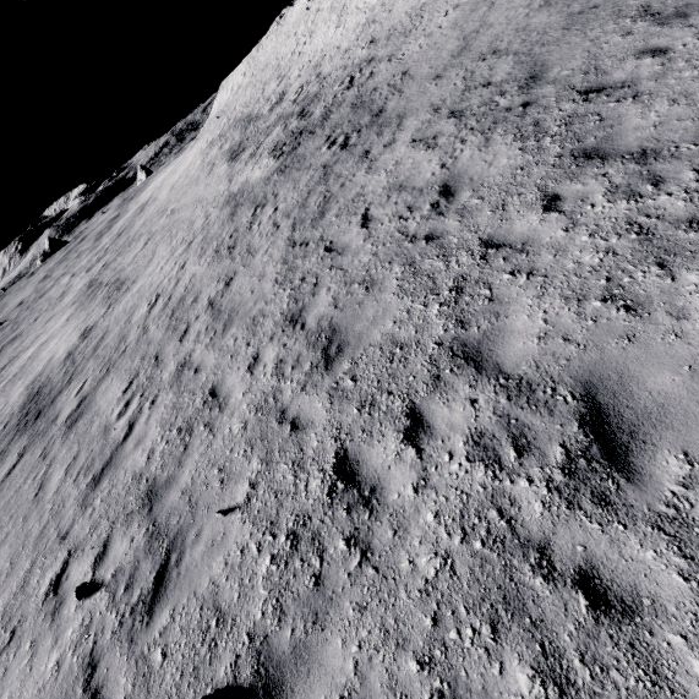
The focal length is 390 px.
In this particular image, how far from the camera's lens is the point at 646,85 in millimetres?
6682

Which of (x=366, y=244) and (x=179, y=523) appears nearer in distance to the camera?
(x=179, y=523)

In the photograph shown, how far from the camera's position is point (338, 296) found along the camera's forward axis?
763cm

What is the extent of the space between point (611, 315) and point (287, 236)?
347 inches

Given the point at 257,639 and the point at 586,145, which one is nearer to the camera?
the point at 257,639

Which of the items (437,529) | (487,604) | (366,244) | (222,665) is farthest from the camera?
(366,244)

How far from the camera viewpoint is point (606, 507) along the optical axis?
3197 millimetres

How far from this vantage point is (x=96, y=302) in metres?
21.9

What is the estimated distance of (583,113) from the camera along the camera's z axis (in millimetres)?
7157

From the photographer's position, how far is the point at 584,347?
4223 millimetres

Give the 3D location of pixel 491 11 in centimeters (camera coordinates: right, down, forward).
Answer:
(509, -1209, 1450)

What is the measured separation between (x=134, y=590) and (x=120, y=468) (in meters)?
3.16

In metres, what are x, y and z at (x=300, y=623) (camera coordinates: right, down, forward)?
(-0.50, 2.81, 3.91)

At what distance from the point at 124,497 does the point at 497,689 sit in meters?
6.89

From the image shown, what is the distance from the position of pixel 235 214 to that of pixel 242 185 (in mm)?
3839

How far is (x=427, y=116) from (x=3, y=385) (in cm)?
2520

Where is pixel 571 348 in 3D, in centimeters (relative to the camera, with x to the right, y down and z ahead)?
(243, -1, 430)

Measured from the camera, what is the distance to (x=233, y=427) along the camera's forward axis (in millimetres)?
6749

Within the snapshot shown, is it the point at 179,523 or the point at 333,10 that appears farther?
the point at 333,10

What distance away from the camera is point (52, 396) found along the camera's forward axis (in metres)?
14.5

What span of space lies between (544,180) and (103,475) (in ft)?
33.3

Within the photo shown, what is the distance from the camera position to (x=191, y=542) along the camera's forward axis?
5.49 m

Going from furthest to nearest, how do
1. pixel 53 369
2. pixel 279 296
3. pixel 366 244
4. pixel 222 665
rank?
pixel 53 369 → pixel 279 296 → pixel 366 244 → pixel 222 665
